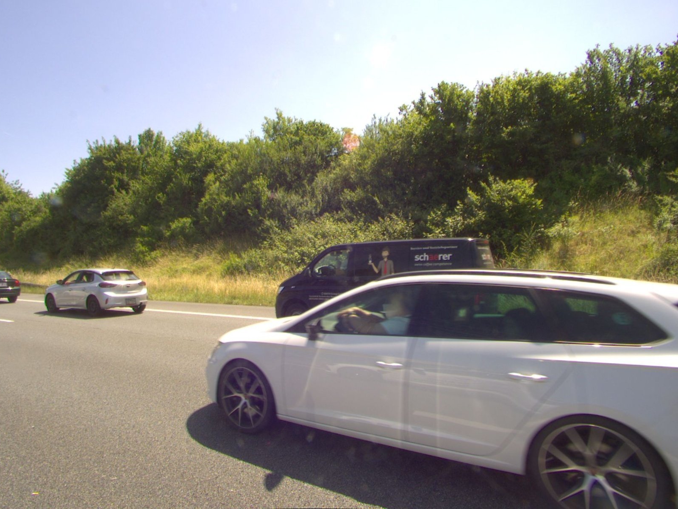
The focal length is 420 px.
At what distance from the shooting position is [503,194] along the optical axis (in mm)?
18101

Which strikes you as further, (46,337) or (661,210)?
(661,210)

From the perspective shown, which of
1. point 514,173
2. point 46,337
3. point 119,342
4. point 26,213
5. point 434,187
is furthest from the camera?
point 26,213

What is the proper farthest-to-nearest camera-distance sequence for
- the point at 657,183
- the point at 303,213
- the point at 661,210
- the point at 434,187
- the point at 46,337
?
1. the point at 303,213
2. the point at 434,187
3. the point at 657,183
4. the point at 661,210
5. the point at 46,337

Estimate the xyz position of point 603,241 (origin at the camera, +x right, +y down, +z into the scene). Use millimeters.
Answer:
(10060, -484, 16592)

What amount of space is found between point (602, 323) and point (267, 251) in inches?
830

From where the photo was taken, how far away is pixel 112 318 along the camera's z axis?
1168 cm

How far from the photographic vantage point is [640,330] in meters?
2.47

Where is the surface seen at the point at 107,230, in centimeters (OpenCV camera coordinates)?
(-1880, -192, 3273)

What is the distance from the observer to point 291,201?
26529 millimetres

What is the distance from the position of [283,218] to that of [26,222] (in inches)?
1117

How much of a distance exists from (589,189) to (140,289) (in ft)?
62.9

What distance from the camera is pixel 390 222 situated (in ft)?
67.5

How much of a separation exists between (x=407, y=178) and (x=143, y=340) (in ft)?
61.3

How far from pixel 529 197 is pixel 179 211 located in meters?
25.6

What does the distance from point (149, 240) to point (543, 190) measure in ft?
83.8

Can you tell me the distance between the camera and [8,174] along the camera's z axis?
187ft

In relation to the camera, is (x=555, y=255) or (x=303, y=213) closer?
(x=555, y=255)

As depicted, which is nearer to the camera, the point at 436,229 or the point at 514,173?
the point at 436,229

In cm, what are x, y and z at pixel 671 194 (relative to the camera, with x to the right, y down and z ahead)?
(1367, -235, 1814)

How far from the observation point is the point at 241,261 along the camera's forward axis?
22.6 meters

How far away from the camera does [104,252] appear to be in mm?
32191

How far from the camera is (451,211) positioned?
2268 centimetres
